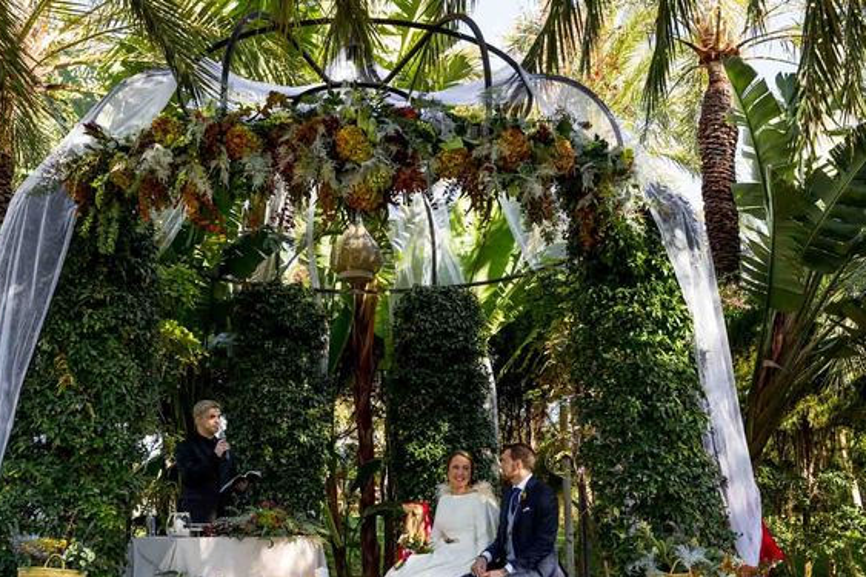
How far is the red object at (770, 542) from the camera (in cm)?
690.6
